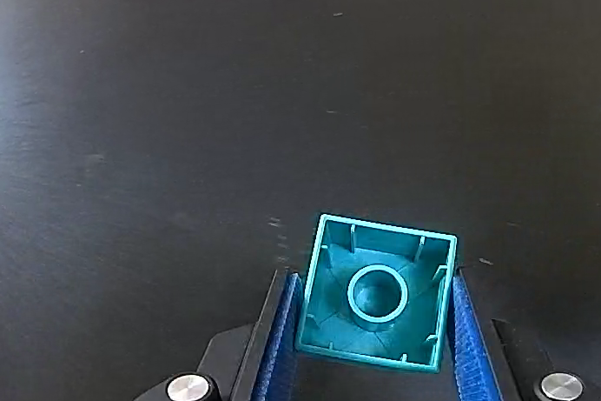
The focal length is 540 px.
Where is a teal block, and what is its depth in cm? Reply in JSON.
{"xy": [375, 283], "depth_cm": 11.6}
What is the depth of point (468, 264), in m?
0.233
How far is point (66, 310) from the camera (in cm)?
18.8
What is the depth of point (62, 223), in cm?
20.9
